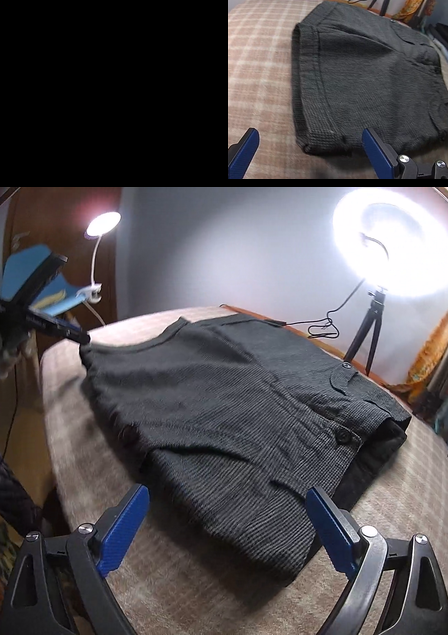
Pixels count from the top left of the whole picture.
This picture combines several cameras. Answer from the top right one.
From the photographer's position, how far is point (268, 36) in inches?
9.49

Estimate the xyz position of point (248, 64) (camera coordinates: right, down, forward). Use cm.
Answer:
(-13.6, -4.0, 19.2)

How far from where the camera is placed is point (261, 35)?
239mm

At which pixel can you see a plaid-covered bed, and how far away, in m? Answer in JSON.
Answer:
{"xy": [231, 74], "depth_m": 0.173}

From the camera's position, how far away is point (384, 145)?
91 mm

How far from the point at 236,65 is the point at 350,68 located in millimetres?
181

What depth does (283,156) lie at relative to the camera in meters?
0.14

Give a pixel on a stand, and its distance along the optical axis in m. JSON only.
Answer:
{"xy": [385, 3], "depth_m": 0.411}

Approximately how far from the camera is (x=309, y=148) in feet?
0.38

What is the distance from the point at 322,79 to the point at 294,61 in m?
0.05

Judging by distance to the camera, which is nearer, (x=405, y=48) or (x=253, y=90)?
(x=253, y=90)

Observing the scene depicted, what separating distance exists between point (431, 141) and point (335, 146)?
153 millimetres

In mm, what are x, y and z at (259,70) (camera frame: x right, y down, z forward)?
(-115, -29, 192)

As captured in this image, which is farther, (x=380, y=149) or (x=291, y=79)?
(x=291, y=79)

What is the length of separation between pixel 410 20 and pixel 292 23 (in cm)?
48.9

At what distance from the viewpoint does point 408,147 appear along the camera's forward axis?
0.16m

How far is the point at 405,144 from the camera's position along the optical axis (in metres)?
0.16

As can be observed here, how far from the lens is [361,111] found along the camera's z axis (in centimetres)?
17.3
